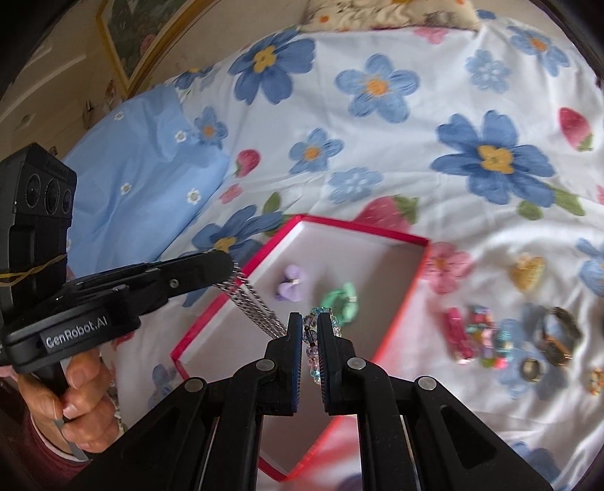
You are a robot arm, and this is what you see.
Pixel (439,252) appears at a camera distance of 10.5 in.
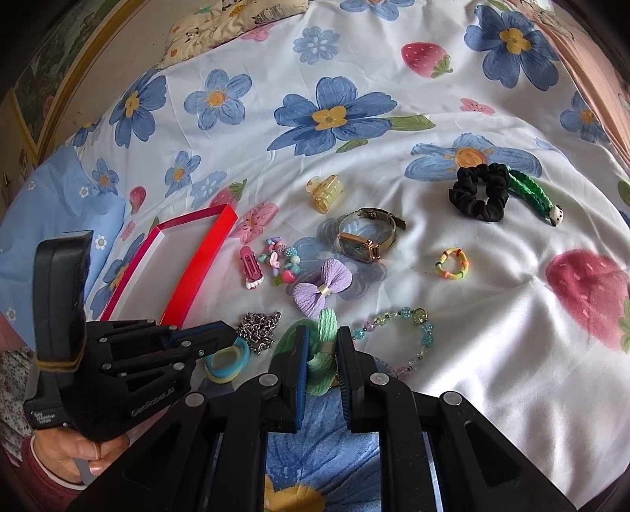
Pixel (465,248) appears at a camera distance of 6.7 in.
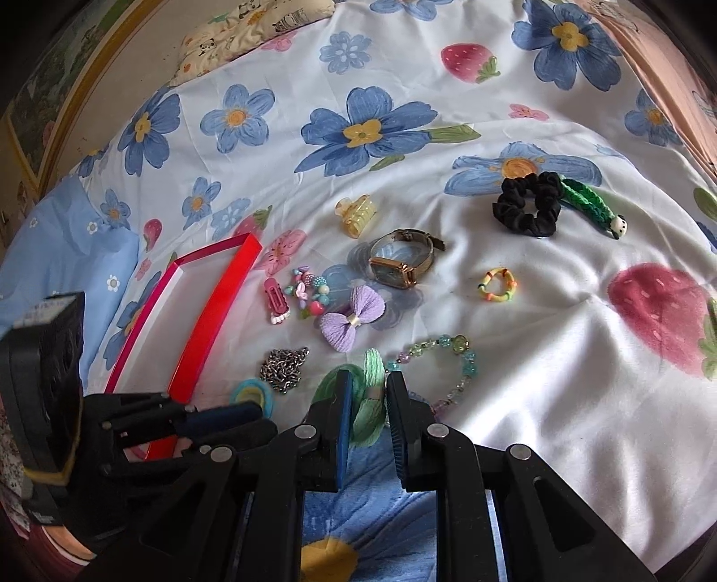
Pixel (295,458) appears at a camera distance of 2.6 in.
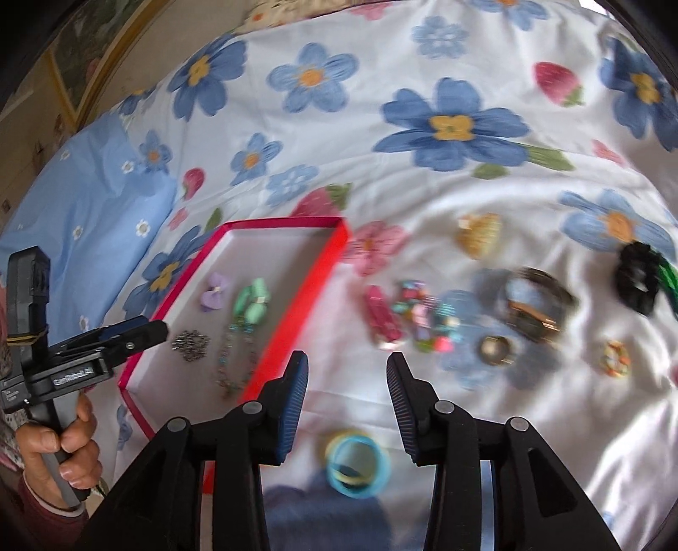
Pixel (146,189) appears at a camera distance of 22.4 in.
